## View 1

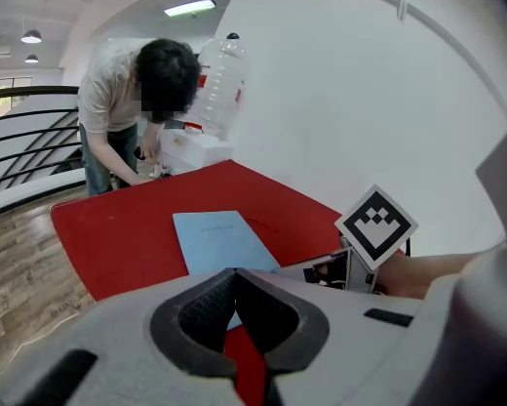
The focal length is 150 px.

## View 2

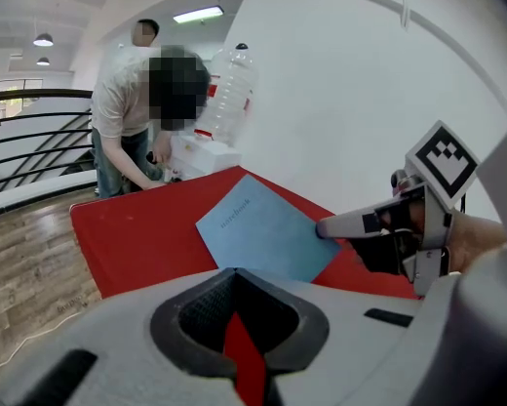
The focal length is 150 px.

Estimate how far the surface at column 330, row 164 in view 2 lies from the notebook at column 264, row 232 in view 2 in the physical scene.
0.663 metres
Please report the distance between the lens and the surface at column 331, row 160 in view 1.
0.685 metres
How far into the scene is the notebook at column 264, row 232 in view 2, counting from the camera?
0.214 metres
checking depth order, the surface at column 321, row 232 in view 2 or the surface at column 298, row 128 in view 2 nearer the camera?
the surface at column 321, row 232 in view 2
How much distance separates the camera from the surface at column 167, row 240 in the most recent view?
0.226 metres
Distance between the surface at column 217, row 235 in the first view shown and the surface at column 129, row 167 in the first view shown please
0.594 metres
